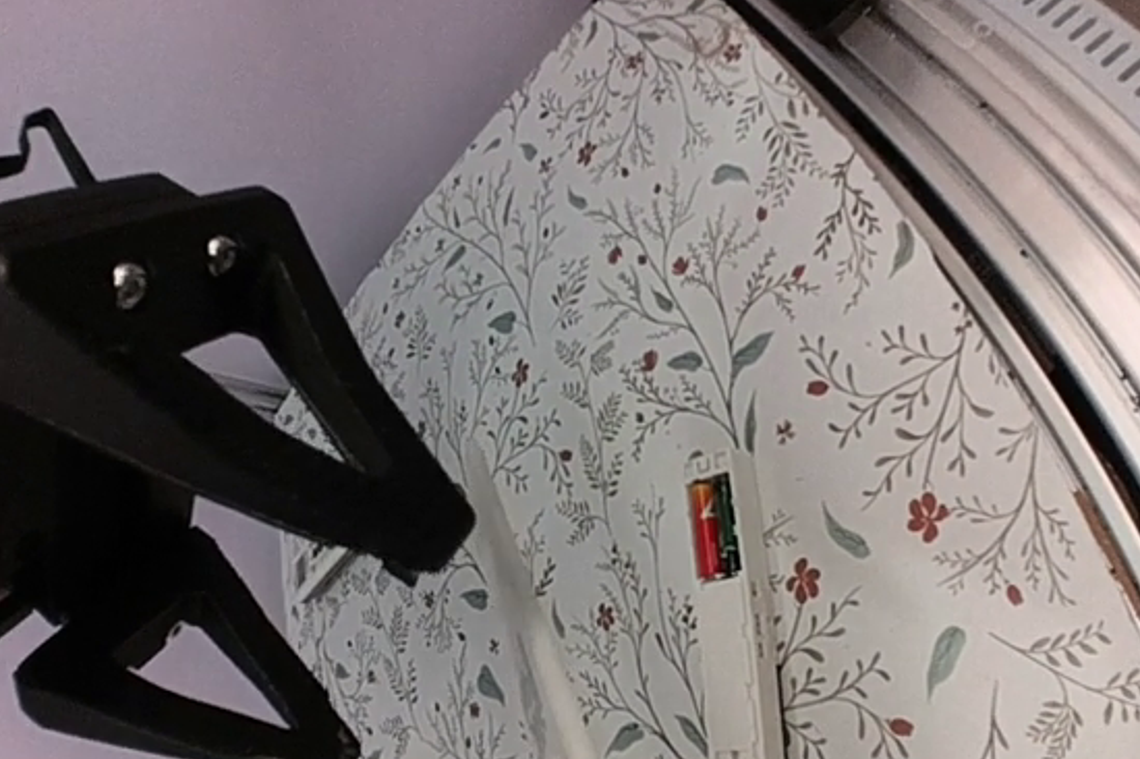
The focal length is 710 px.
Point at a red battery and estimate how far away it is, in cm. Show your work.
Position in the image: (705, 525)
Edges: (701, 481), (712, 580)
Apparent span = √((712 − 701)² + (580 − 481)²) = 100 px
True span ≈ 4.6 cm
Depth = focal length × true span ÷ apparent span = 710 × 4.6 ÷ 100 = 32.7 cm
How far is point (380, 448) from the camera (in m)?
0.11
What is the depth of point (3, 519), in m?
0.10
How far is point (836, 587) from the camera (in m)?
0.29
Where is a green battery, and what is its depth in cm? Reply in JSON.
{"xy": [724, 480], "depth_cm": 31.7}
